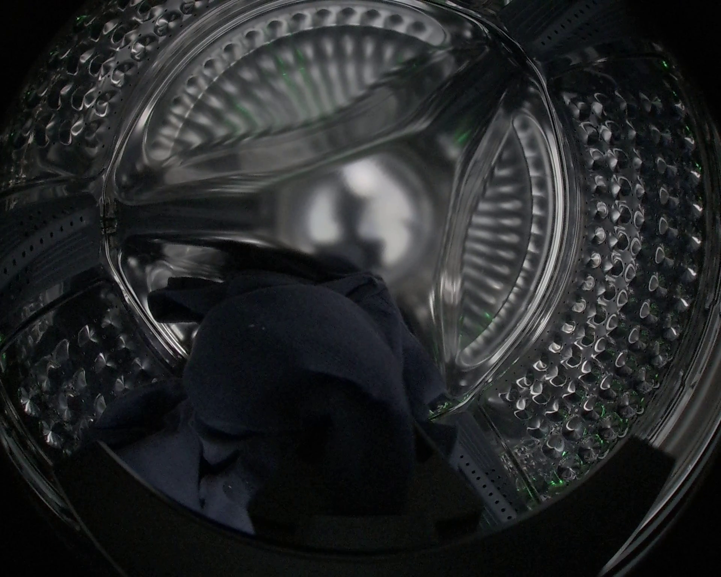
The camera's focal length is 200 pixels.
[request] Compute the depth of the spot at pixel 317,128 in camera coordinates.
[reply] roughly 8.8 centimetres
